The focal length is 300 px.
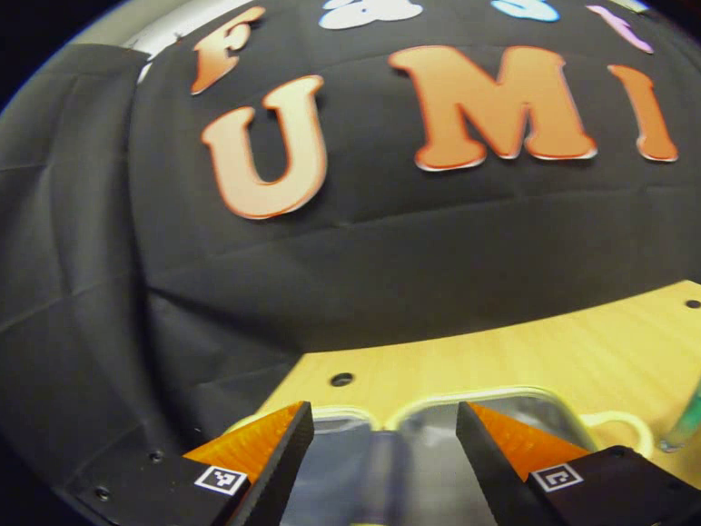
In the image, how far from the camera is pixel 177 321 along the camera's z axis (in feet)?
2.431

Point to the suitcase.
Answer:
(438, 485)

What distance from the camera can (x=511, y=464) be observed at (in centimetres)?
6.4

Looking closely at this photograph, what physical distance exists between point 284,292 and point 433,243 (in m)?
0.365

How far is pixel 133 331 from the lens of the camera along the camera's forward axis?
1.964ft

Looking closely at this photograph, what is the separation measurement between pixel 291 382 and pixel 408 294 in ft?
1.151

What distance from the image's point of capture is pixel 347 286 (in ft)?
2.123

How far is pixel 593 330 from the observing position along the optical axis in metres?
0.448

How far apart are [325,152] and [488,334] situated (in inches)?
23.01

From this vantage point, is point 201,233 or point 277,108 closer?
point 277,108

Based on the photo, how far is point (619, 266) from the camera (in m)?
0.484

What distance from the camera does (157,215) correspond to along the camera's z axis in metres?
0.687

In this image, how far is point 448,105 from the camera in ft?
1.574

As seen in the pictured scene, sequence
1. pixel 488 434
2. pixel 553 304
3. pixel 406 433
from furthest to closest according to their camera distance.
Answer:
pixel 553 304 > pixel 406 433 > pixel 488 434

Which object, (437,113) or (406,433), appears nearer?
(406,433)

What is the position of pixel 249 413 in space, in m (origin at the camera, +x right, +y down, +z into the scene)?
(-0.318, 0.501, 0.726)

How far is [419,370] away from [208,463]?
539 millimetres

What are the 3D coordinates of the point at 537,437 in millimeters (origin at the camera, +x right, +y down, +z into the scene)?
(74, 79, 79)
